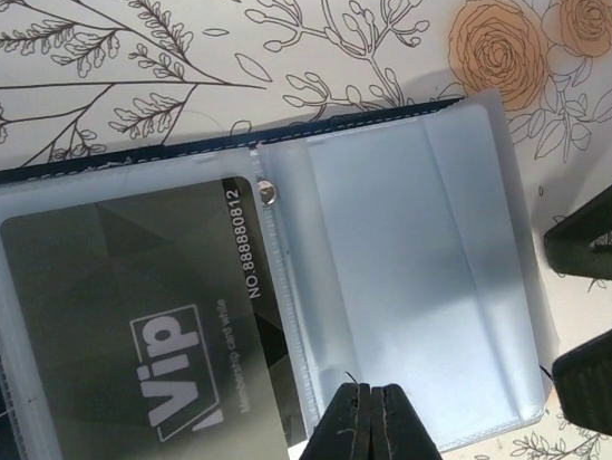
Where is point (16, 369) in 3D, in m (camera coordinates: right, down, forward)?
(-0.062, 0.030, 0.110)

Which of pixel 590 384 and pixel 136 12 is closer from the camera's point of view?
pixel 590 384

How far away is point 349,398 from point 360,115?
84 millimetres

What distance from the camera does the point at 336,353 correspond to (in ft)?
0.432

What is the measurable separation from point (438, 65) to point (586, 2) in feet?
0.217

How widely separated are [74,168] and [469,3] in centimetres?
12.6

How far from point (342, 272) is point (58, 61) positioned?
8.8cm

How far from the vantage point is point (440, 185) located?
0.434ft

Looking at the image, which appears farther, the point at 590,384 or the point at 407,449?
the point at 590,384

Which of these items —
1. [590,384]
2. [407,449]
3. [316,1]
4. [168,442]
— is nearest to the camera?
[407,449]

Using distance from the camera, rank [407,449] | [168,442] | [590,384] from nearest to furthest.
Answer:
1. [407,449]
2. [590,384]
3. [168,442]

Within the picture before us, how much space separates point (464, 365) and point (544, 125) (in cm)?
8.6

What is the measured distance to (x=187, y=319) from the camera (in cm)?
11.8

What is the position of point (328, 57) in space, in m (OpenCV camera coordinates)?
(0.007, -0.050, 0.140)

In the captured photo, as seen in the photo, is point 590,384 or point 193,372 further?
point 193,372

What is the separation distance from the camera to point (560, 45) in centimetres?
15.8

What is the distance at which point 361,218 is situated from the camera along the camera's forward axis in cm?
13.1

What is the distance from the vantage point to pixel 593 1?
0.161 meters

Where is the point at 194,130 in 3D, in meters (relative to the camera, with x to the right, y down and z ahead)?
(-0.029, -0.026, 0.133)

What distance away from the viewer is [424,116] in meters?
0.132

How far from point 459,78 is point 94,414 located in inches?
5.38

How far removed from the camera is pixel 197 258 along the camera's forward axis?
0.390 ft

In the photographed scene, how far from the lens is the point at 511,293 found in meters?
0.136
